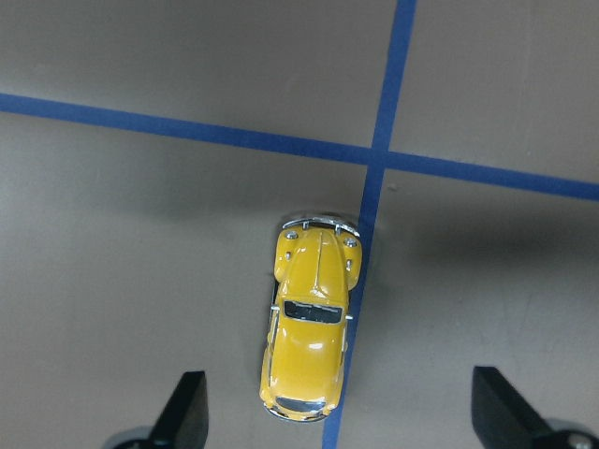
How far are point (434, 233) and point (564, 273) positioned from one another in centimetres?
8.1

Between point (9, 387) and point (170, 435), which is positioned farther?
point (9, 387)

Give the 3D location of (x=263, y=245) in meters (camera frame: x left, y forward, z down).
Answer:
(0.023, 0.255, 0.011)

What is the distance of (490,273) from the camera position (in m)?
0.255

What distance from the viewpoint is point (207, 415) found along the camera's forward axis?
150 mm

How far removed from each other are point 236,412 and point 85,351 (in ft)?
0.331

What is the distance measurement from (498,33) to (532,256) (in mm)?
126

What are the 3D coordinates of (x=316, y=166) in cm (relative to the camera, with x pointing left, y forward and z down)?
(-0.8, 24.5, -3.4)

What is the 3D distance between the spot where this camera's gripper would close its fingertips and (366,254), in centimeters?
10.6

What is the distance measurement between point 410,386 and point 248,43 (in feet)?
0.732

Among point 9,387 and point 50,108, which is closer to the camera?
point 50,108

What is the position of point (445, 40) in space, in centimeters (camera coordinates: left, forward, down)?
(-7.7, 23.3, -10.0)

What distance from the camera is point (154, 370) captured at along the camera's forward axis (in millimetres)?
269

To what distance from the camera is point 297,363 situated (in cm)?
22.7

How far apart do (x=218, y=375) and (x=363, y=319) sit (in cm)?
9.7

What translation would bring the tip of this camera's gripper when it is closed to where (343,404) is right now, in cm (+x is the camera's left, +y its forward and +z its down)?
(-1.3, 11.3, 5.5)

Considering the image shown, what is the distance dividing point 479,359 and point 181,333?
0.183 meters

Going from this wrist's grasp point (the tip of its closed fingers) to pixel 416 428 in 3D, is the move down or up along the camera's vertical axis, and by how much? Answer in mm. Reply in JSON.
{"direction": "down", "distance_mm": 71}

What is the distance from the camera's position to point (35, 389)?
27.3 cm

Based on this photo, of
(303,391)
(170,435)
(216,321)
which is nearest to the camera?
(170,435)

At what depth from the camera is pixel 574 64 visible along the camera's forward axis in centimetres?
23.4

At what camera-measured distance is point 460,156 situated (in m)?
0.243

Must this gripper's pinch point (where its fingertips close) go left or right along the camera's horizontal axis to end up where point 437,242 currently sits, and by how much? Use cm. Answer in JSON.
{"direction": "right", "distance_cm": 6.6}

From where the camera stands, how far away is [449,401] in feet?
0.890

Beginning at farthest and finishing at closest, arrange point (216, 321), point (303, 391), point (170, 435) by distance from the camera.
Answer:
1. point (216, 321)
2. point (303, 391)
3. point (170, 435)

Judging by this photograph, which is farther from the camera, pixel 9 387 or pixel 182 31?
pixel 9 387

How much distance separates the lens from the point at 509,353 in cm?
26.5
